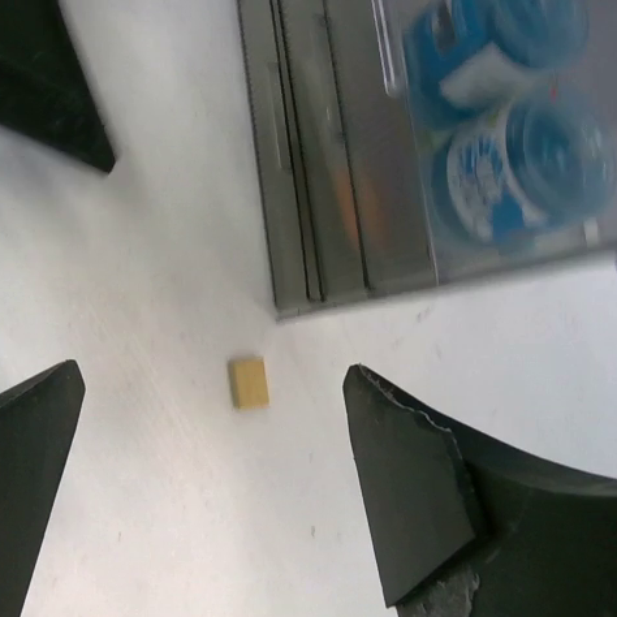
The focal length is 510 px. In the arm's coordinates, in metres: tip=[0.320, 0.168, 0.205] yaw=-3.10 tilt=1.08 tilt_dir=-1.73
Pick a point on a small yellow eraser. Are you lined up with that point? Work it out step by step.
Small yellow eraser: pixel (249, 380)
Where the gripper would land if lowered vertically: (122, 388)
Gap right in the picture ≈ 0.082 m
Gap up in the picture ≈ 0.006 m
Picture right, in the arm's axes = (cos(yaw), sin(yaw)) = (cos(-3.10), sin(-3.10)) = (-0.999, -0.042)
Picture up, in the arm's axes = (-sin(yaw), cos(yaw)) = (0.042, -0.999)
Move = gap right × picture right + gap up × picture up = 0.082 × (-0.999, -0.042) + 0.006 × (0.042, -0.999) = (-0.082, -0.009) m
Target = tip + move = (0.320, 0.168) + (-0.082, -0.009) = (0.238, 0.159) m
Length of the move = √((-0.082)² + (-0.009)²) = 0.082 m
Lined up (within 0.02 m)? 0.082 ≥ 0.02, so no
